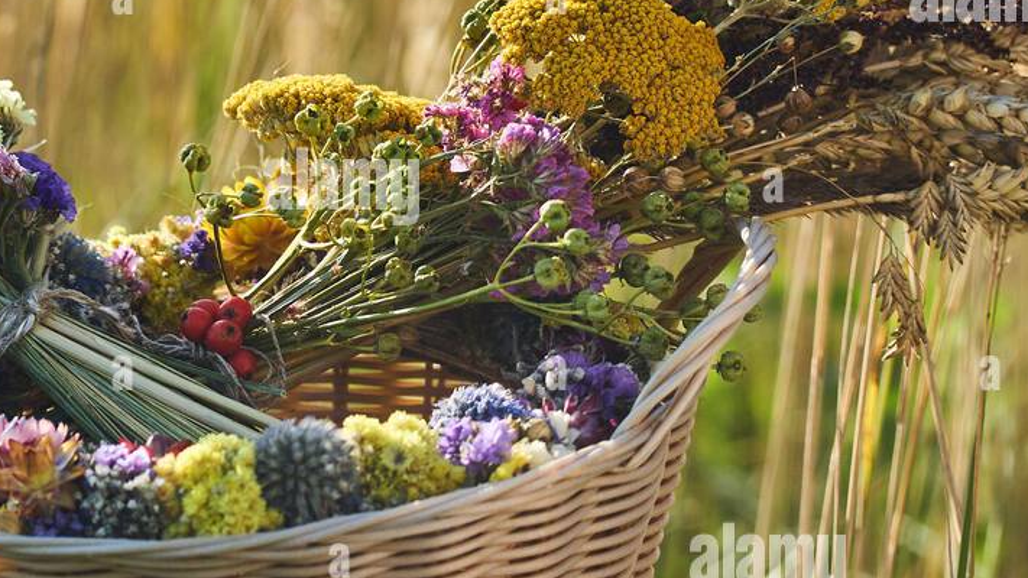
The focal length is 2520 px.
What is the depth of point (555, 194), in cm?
85.6
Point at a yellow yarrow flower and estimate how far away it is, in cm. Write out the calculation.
Position in the image: (616, 61)
Edges: (505, 5), (717, 122)
Span in pixels = sqrt((717 - 505)^2 + (122 - 5)^2) = 242 px
True span: about 8.3 cm
Depth = focal length * true span / span in pixels = 2520 * 8.3 / 242 = 86.4 cm
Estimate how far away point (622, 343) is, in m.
0.875
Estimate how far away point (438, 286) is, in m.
0.889
